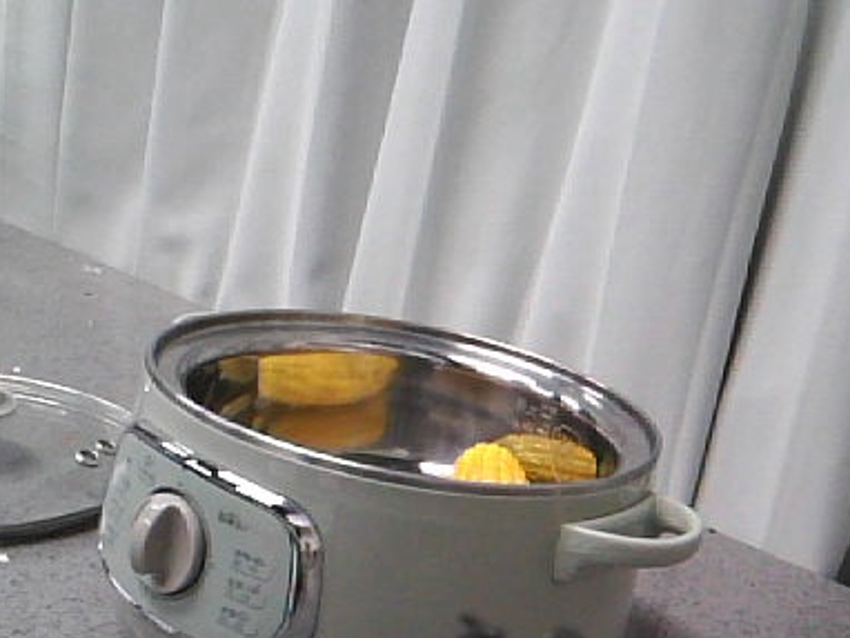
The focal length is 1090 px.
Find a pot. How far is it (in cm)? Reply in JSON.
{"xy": [372, 539], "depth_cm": 40.6}
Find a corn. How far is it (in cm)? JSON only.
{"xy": [526, 456], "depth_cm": 58.1}
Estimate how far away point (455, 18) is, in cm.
86.4
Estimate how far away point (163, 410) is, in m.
0.44
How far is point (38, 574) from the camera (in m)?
0.54
